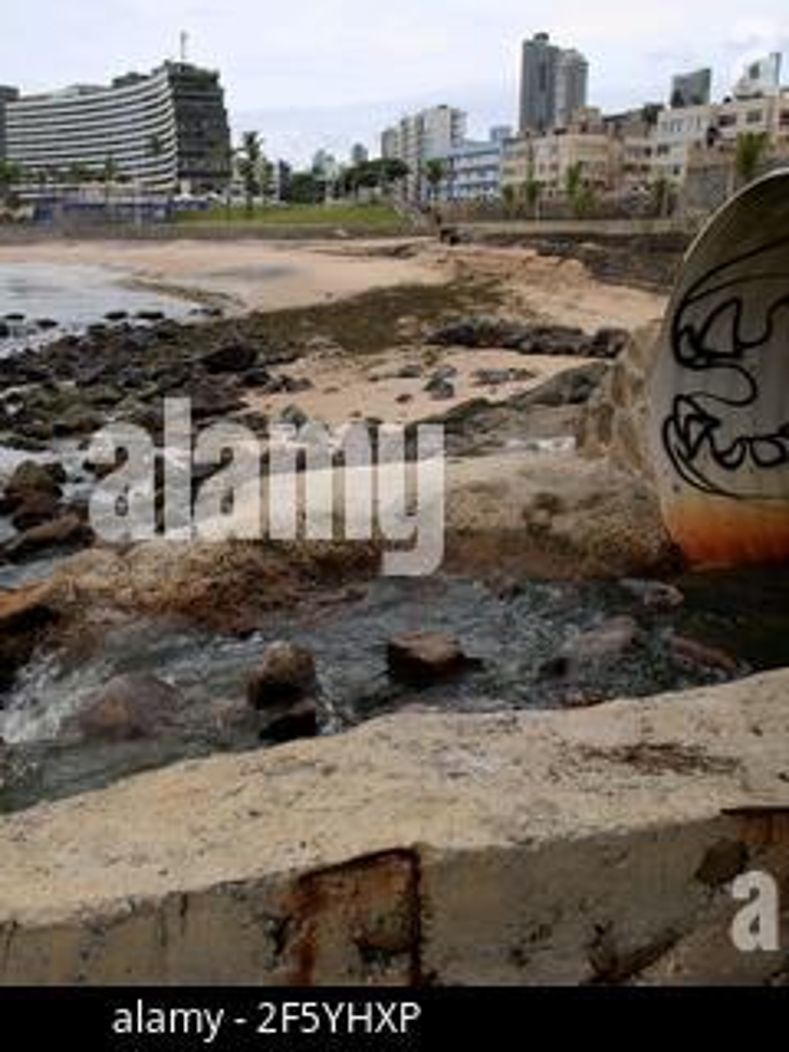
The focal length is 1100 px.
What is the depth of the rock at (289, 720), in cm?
659.4
